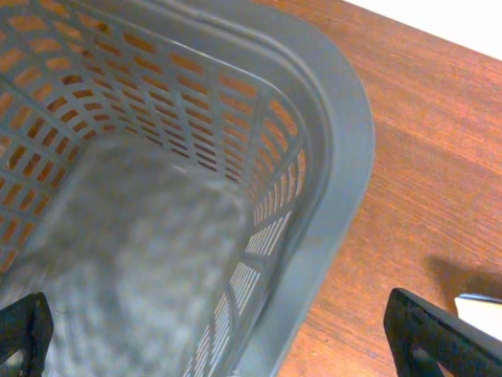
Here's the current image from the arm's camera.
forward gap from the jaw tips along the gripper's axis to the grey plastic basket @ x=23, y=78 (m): 0.238
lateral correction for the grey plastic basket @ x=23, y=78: left
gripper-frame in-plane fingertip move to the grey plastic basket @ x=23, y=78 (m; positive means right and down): [-0.173, -0.030]
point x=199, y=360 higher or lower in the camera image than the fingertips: lower
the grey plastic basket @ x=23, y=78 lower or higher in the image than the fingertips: higher
